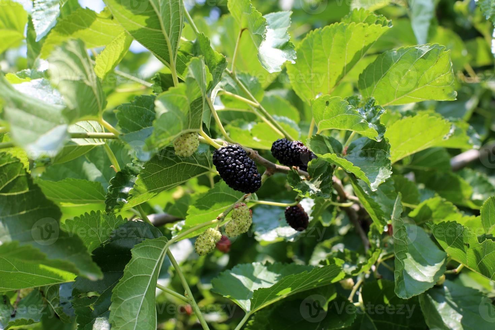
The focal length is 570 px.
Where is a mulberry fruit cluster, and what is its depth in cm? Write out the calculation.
Position in the image: (237, 168)
Edge pixels: (218, 148), (257, 190)
Span in pixels = √((257 − 218)² + (190 − 148)²) = 57 px
Physical span ≈ 2.4 cm
Distance from the camera = focal length × physical span / span in pixels = 570 × 2.4 / 57 = 24.0 cm
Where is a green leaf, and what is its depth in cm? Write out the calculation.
Position in the image: (330, 52)
Edge pixels: (293, 87), (383, 16)
Span in pixels = √((383 − 293)² + (87 − 16)²) = 115 px
Physical span ≈ 5.9 cm
Distance from the camera = focal length × physical span / span in pixels = 570 × 5.9 / 115 = 29.2 cm
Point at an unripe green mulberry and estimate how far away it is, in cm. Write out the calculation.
Position in the image: (239, 221)
Edge pixels: (231, 236), (246, 205)
Span in pixels = √((246 − 231)² + (236 − 205)²) = 34 px
Physical span ≈ 1.6 cm
Distance from the camera = focal length × physical span / span in pixels = 570 × 1.6 / 34 = 26.8 cm
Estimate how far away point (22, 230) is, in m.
0.217
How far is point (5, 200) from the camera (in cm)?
21.9
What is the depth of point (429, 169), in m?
0.386
